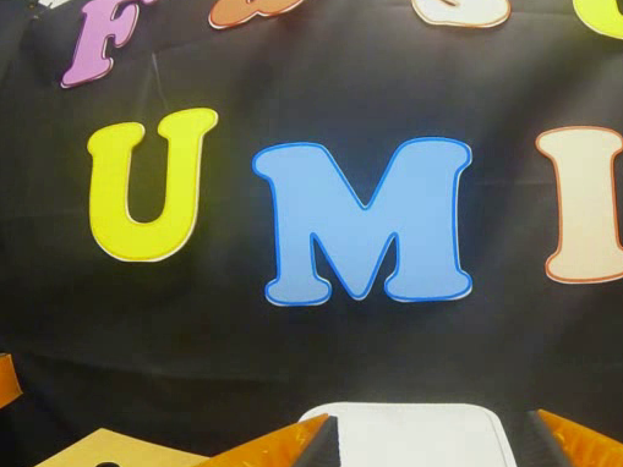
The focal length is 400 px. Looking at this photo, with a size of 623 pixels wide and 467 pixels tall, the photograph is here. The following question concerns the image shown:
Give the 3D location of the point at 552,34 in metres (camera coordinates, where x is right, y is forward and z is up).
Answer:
(0.408, 0.549, 0.444)

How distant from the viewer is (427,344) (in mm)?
596

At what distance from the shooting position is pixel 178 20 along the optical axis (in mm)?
682

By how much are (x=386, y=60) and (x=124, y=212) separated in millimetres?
551

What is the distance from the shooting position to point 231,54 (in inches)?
25.62

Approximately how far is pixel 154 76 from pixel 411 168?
0.54 m

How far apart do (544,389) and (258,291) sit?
53.0cm

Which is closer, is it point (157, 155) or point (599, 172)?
point (599, 172)

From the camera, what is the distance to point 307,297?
63.1cm

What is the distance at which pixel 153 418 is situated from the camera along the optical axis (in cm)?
71.0

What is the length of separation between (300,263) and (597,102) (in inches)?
24.08

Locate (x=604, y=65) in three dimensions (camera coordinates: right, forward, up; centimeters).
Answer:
(51.1, 52.5, 38.4)

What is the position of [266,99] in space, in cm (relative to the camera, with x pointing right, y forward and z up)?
(-9.0, 63.4, 25.3)

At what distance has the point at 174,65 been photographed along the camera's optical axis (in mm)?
672

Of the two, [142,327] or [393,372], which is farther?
[142,327]

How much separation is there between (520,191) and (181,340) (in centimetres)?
66.6

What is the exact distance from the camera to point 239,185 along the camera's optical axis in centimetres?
64.6

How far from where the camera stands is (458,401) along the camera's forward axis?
583 millimetres

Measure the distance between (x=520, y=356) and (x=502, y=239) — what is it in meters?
0.23

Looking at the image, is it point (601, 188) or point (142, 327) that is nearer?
point (601, 188)

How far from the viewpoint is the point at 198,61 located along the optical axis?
66.3 cm
